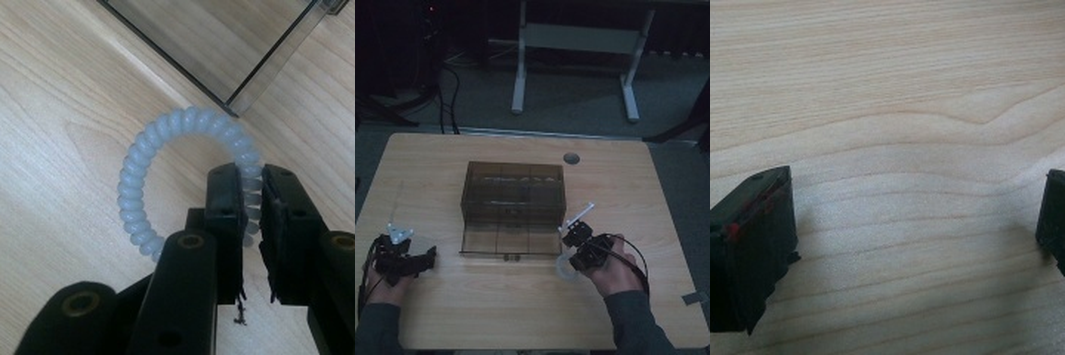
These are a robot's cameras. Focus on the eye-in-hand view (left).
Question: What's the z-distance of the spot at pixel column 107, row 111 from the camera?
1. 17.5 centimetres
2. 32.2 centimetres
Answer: 1

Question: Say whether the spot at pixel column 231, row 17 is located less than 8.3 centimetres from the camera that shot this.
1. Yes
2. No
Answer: 2

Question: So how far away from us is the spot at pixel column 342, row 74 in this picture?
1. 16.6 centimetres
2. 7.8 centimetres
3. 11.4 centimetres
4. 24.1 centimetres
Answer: 1

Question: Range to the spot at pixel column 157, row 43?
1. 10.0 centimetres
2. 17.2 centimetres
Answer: 2

